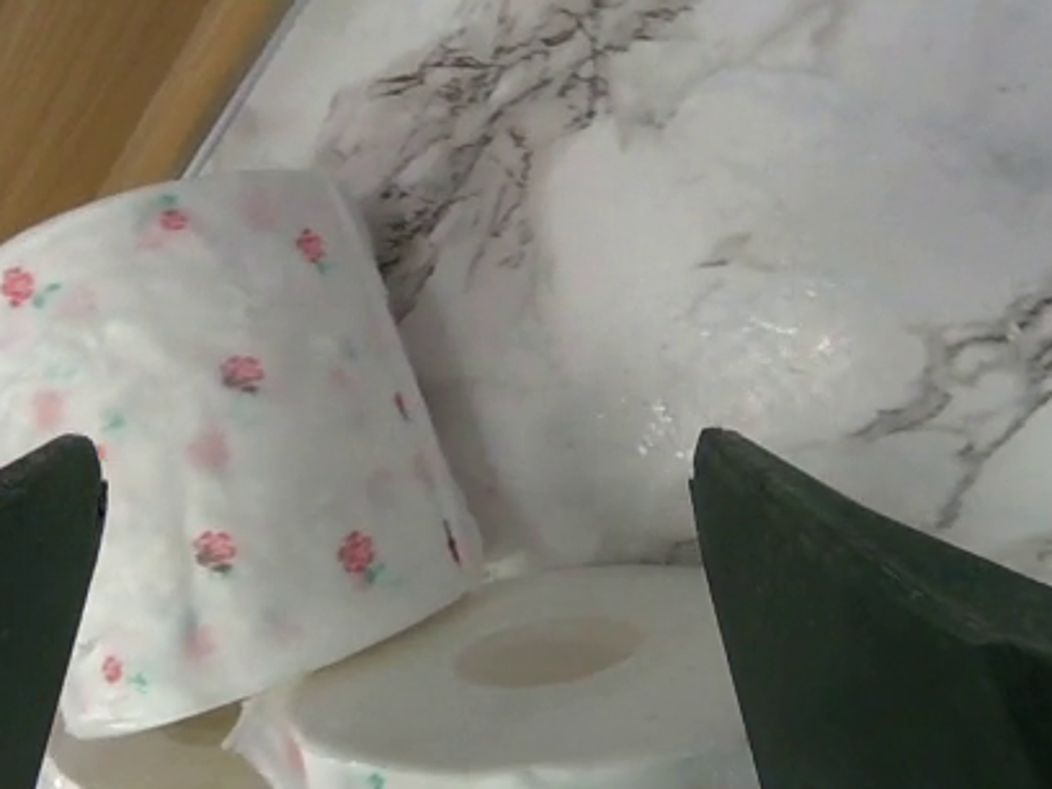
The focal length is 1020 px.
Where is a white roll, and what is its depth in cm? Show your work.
Position in the image: (197, 326)
Edges: (132, 191), (286, 675)
Apparent size = √((286 − 132)² + (675 − 191)²) = 508 px
True size ≈ 11.2 cm
Depth = focal length × true size ÷ apparent size = 1020 × 11.2 ÷ 508 = 22.5 cm
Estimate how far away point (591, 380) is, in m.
0.260
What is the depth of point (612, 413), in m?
0.257
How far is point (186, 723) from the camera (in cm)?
27.2
